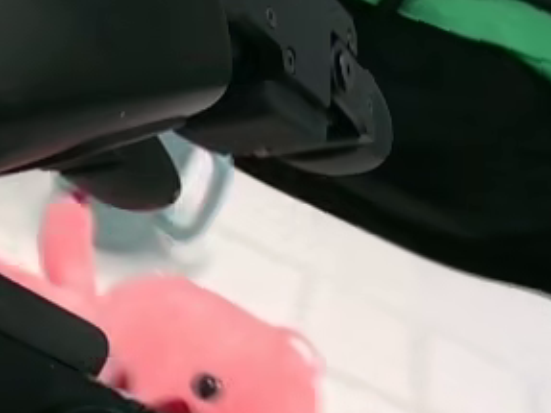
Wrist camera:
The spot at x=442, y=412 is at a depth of 474 millimetres.
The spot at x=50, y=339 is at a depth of 98 millimetres.
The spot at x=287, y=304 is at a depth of 493 millimetres.
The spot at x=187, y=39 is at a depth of 83 millimetres.
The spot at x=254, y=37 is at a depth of 115 millimetres.
